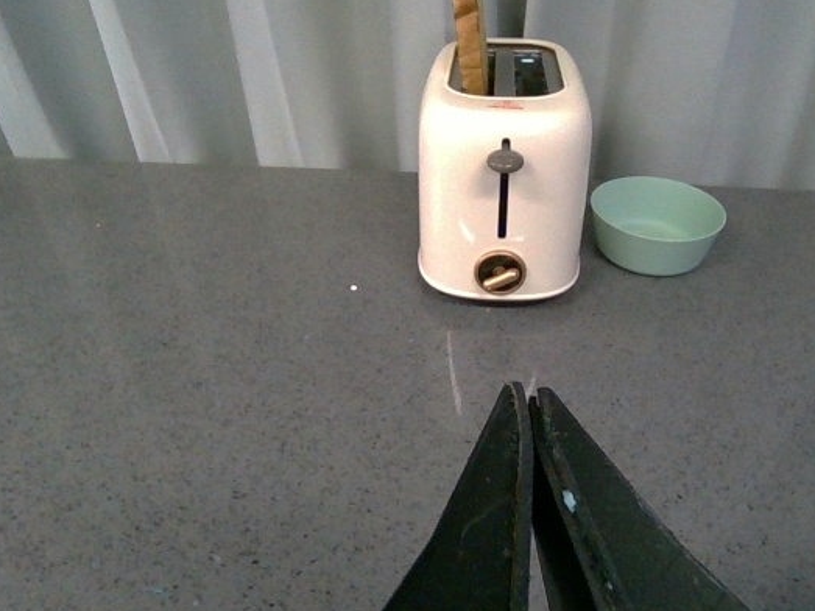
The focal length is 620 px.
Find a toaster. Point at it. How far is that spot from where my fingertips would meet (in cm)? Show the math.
Where the fingertips would meet: pixel (521, 408), depth ≈ 10.2 cm
Toaster: pixel (504, 155), depth ≈ 41.1 cm
Ahead = object depth - fingertip depth = 41.1 - 10.2 = 30.9 cm
Right of the fingertips ≈ 1.6 cm
Down from the fingertips ≈ -10.2 cm
Total distance = sqrt(ahead^2 + right^2 + down^2) = sqrt(30.9^2 + 1.6^2 + (-10.2)^2) = 32.6 cm
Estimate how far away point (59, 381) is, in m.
0.436
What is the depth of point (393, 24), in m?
0.634
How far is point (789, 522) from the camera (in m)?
0.347
